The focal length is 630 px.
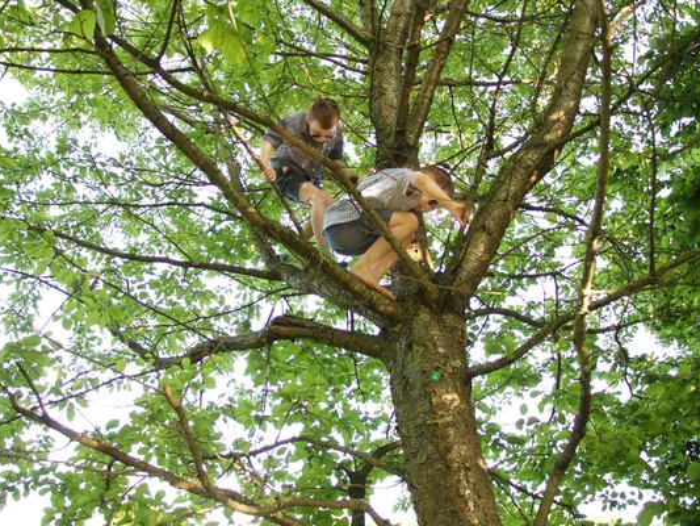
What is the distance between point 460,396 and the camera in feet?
8.43

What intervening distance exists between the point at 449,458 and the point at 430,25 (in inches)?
159

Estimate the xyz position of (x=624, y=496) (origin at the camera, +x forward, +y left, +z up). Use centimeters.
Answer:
(429, -187, -159)

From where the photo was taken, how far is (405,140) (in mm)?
3565

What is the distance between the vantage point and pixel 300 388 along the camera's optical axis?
283 cm

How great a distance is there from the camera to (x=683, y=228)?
14.7ft

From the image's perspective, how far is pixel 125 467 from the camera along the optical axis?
2.57 metres

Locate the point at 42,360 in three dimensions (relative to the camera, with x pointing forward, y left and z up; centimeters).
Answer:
(226, 110, -35)

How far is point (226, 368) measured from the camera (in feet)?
9.15

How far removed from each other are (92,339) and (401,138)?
2.59 m

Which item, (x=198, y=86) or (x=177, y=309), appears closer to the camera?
(x=177, y=309)

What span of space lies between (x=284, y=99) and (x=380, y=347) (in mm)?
1901

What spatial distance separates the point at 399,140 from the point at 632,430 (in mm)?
1901

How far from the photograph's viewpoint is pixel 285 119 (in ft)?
12.9

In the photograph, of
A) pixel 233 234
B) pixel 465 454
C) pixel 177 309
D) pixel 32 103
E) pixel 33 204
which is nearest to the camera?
pixel 465 454

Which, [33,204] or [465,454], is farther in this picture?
[33,204]

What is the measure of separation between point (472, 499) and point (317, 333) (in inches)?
40.7

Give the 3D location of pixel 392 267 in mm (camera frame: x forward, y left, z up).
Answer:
(3338, -223, -24)

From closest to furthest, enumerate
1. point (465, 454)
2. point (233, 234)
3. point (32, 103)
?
point (465, 454) → point (233, 234) → point (32, 103)

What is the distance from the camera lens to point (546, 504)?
7.35ft

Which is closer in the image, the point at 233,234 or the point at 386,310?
the point at 386,310

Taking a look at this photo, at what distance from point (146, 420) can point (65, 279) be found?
700 millimetres

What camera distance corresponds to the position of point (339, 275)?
2641 mm
